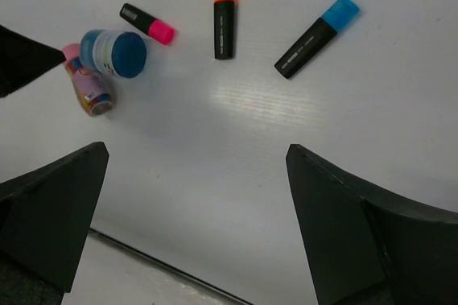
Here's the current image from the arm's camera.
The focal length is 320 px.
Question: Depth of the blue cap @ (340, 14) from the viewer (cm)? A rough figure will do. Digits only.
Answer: 33

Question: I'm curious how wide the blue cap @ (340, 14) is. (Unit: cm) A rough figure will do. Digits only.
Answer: 3

